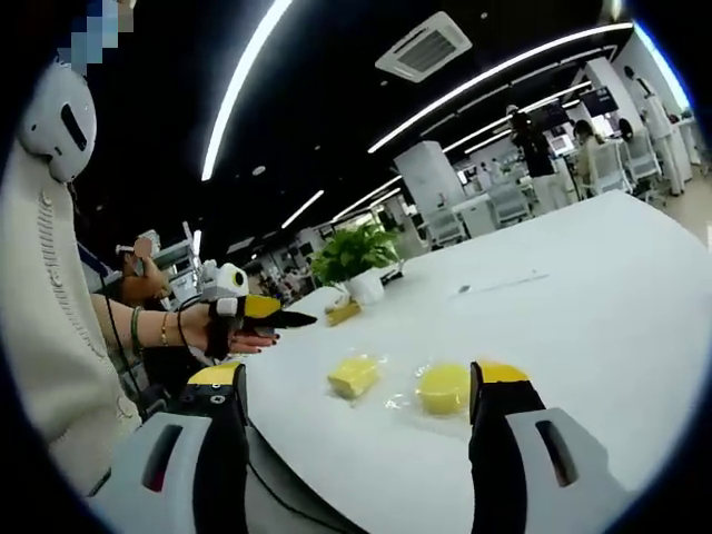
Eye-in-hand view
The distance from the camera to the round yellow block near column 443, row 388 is 0.26 m.
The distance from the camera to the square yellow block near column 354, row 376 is 0.40 m.
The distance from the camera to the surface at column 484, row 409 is 0.07 m.
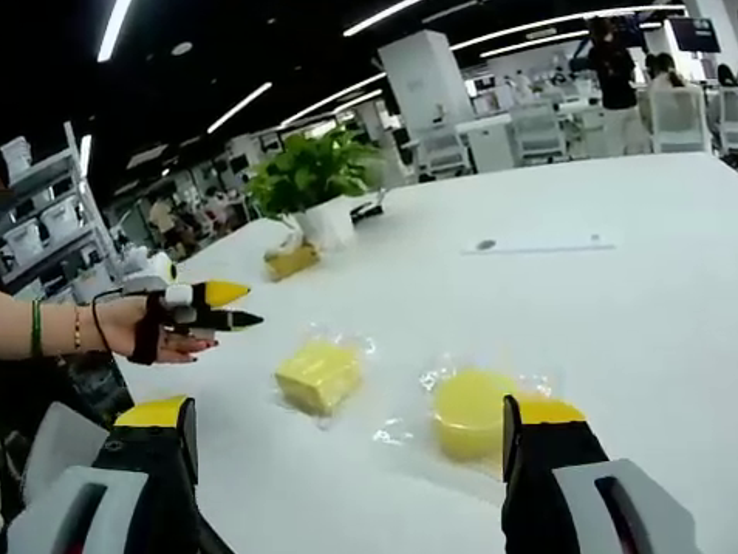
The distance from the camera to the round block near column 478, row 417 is 0.24 m.
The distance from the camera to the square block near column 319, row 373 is 0.36 m.
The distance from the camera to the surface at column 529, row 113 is 2.62 m.
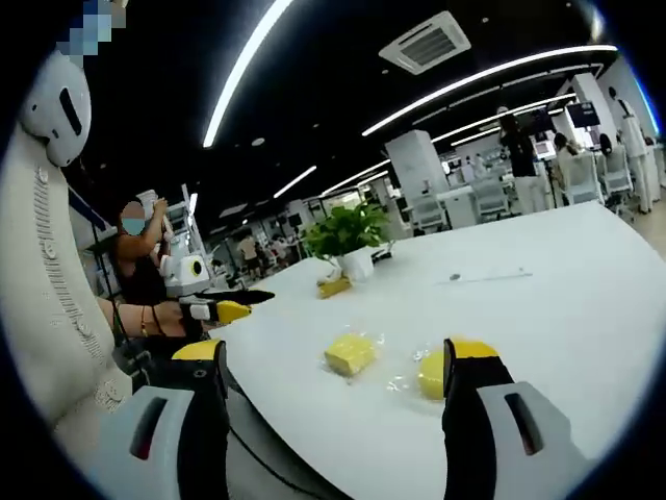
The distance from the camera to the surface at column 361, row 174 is 5.48 m.
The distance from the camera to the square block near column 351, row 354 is 0.38 m.
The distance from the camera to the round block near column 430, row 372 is 0.26 m.
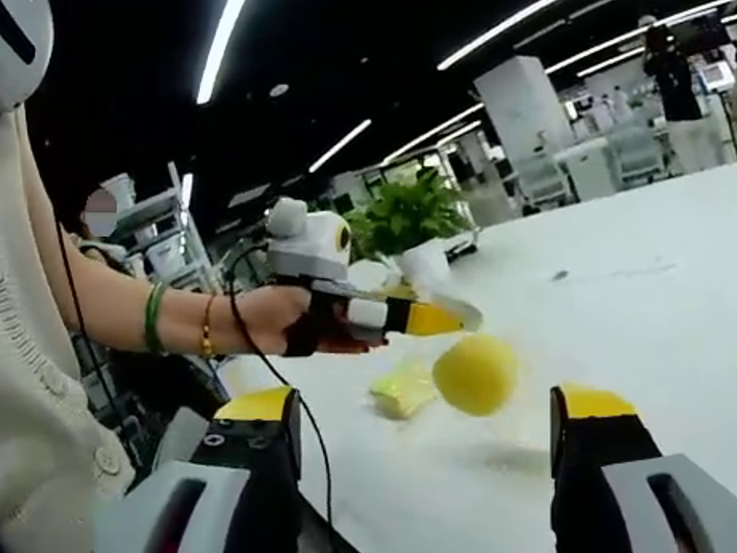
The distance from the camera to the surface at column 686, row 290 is 0.32 m.
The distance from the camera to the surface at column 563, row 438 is 0.07 m.
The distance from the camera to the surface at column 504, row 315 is 0.59 m.
